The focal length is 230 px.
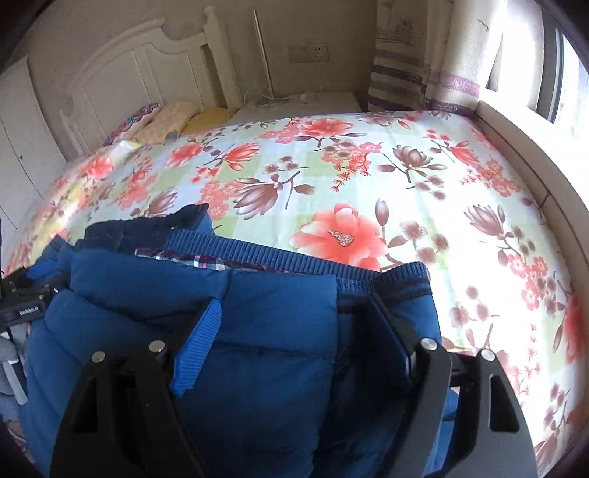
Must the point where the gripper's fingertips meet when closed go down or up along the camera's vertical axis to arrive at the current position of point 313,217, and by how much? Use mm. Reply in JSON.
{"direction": "up", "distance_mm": 58}

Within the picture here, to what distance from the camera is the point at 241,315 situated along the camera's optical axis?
11.4cm

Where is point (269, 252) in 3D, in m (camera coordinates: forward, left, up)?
(0.142, 0.015, -0.006)

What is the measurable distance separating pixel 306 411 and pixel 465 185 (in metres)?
0.263

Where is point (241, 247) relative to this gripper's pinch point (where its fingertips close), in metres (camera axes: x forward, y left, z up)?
(0.013, 0.034, 0.033)

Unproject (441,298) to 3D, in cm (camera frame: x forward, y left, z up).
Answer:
(13.4, -10.5, -4.0)

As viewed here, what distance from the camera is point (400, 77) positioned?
50.7cm

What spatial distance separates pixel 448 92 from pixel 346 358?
41.6cm

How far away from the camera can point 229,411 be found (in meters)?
0.082

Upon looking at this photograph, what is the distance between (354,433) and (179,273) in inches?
5.06

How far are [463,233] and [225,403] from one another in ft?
0.710

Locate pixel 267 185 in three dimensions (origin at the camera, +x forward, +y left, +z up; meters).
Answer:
(0.233, 0.028, 0.059)

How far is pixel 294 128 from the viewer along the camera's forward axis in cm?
31.4

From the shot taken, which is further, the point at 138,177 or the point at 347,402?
the point at 138,177

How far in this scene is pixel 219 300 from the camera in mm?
118

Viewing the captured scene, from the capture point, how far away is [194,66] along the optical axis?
745 millimetres

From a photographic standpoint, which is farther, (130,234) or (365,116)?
(365,116)

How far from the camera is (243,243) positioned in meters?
0.144

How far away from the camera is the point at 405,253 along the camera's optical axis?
16.1cm

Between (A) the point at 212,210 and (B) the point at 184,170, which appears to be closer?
(A) the point at 212,210

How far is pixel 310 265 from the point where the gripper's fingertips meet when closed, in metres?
0.026

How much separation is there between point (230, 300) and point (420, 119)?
0.385 metres

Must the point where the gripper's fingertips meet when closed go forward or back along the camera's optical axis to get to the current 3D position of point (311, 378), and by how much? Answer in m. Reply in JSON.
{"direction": "back", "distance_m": 0.034}

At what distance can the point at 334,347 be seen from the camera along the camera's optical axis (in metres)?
0.104

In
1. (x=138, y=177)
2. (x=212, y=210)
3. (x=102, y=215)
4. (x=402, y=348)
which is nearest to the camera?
(x=402, y=348)

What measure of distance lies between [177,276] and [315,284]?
8.2 centimetres

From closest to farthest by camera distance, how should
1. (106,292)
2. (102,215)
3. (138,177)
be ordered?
(106,292)
(102,215)
(138,177)
